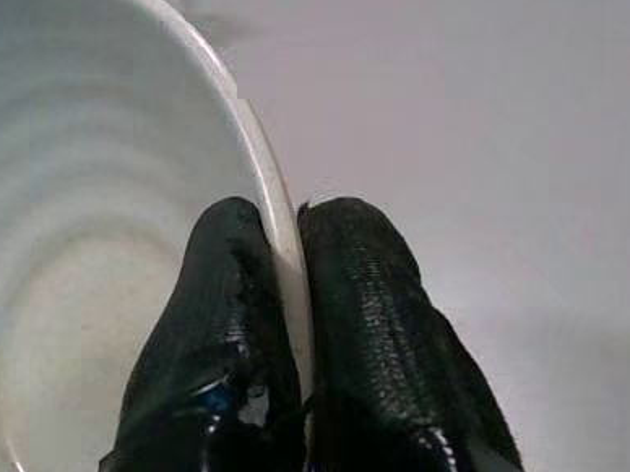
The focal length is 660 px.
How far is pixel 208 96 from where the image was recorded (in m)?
0.100

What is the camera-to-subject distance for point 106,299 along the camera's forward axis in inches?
5.72

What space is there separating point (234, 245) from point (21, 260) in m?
0.102

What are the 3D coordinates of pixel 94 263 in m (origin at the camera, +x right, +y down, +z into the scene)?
(-0.051, 0.006, 0.148)

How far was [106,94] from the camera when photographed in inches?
5.14

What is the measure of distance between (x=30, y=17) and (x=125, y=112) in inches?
1.06

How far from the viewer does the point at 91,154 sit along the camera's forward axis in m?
0.143

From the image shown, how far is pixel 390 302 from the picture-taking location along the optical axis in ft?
0.228

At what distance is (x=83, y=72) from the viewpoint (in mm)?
129

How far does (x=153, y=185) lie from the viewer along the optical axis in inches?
5.38

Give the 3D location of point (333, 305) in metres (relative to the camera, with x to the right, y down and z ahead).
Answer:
(0.002, 0.007, 0.072)

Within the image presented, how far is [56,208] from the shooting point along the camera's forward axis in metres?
0.152

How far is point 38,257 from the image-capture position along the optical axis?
6.10 inches

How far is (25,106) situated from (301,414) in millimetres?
107

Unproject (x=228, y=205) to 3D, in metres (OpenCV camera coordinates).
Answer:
(-0.011, -0.004, 0.083)

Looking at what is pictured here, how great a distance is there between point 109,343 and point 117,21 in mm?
70

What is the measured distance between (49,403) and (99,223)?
0.043 metres
